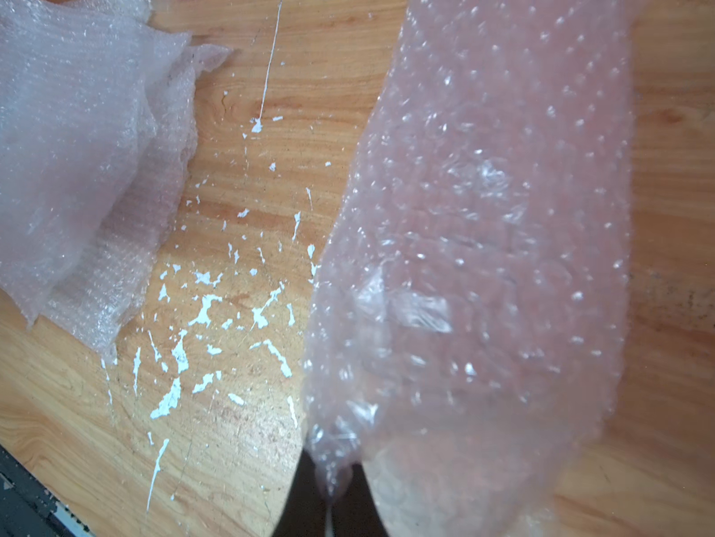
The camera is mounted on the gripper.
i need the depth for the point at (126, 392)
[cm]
Approximately 24.5 cm.
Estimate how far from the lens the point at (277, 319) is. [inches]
Roughly 8.8 in from the viewpoint.
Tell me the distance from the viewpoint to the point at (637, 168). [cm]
The depth is 18.6 cm.
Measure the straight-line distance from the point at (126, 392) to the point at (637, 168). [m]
Somewhere around 0.396 m.
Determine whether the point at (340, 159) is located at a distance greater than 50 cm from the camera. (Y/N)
N
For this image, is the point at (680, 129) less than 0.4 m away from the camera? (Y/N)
Y
